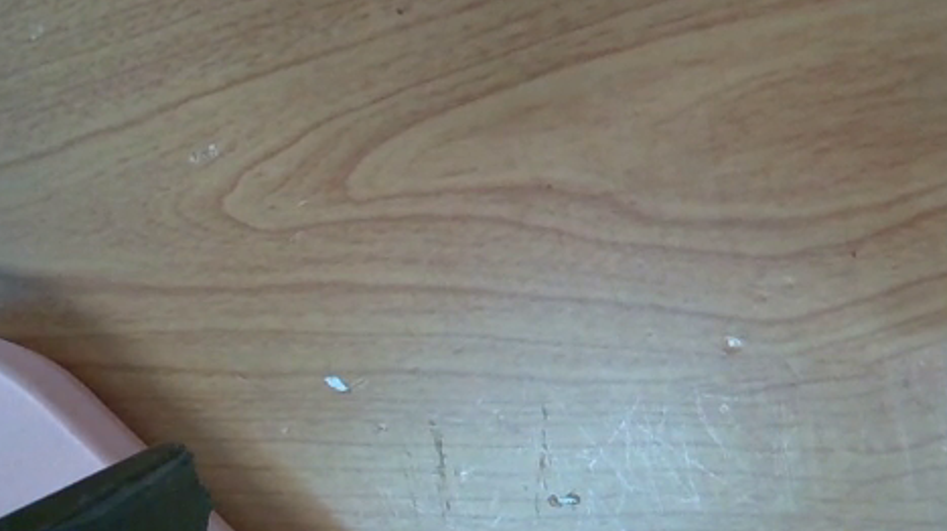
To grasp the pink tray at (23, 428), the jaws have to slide left.
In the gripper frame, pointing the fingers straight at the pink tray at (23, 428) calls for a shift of 11 centimetres left and 3 centimetres down.
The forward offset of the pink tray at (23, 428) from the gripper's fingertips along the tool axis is 5 centimetres.
